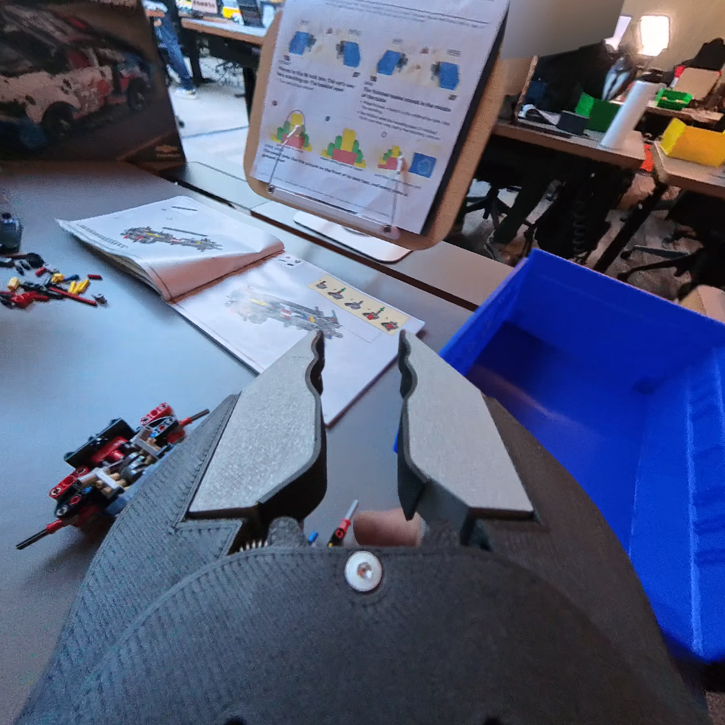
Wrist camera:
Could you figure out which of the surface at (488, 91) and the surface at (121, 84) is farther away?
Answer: the surface at (121, 84)
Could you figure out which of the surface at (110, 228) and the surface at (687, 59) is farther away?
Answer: the surface at (687, 59)
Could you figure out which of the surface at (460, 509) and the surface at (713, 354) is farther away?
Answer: the surface at (713, 354)
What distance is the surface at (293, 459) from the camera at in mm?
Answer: 73 millimeters
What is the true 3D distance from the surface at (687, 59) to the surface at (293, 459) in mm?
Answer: 6305 millimeters
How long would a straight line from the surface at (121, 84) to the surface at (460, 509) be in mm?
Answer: 886 millimeters
